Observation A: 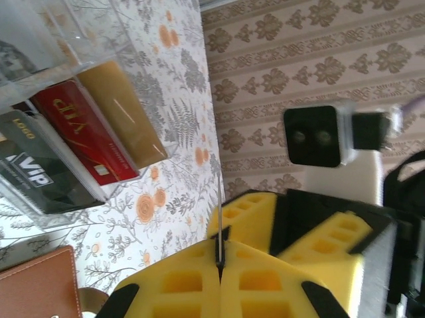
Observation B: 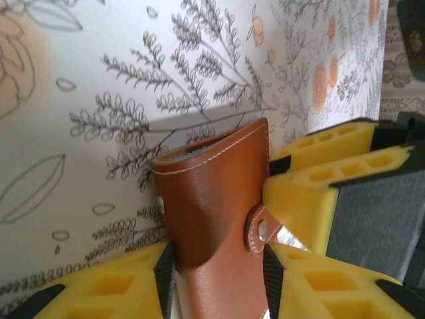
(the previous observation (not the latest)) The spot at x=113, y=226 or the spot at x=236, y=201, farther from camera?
spot at x=113, y=226
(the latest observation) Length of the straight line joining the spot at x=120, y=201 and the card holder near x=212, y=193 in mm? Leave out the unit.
31
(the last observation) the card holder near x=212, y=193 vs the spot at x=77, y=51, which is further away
card holder near x=212, y=193
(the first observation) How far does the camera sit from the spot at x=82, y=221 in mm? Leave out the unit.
257
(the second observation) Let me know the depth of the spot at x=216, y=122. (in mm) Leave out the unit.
116
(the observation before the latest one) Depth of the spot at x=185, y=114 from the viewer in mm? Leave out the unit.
511
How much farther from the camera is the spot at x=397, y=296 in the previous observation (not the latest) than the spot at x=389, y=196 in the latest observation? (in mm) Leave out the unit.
41
